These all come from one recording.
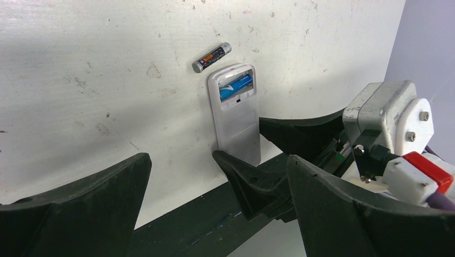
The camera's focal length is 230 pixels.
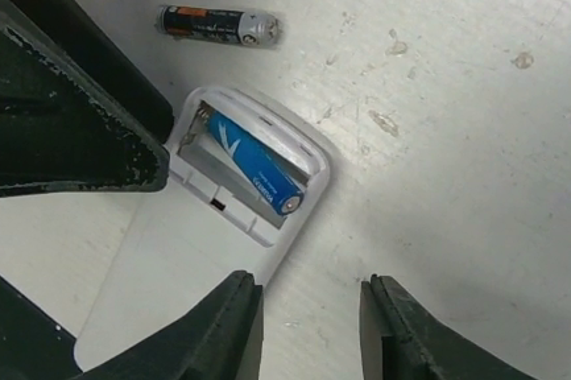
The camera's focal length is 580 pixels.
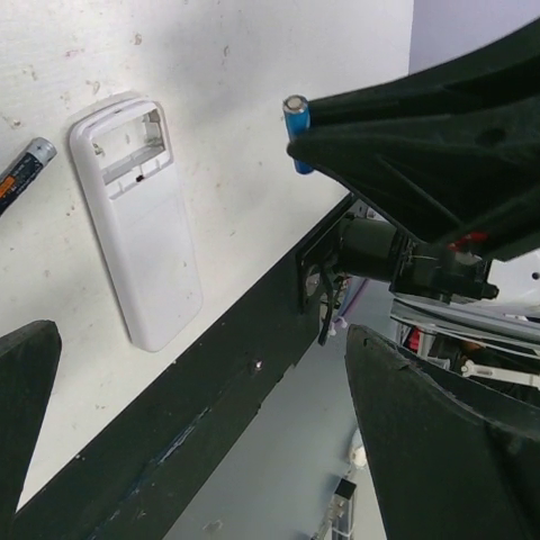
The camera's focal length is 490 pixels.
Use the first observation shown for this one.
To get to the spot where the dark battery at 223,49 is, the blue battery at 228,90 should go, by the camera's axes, 0.2 inches to the left, 1.4 inches up and 0.8 inches back.
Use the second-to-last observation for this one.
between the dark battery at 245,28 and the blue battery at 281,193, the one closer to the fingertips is the blue battery.
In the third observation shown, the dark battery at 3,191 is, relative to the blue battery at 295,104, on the left.
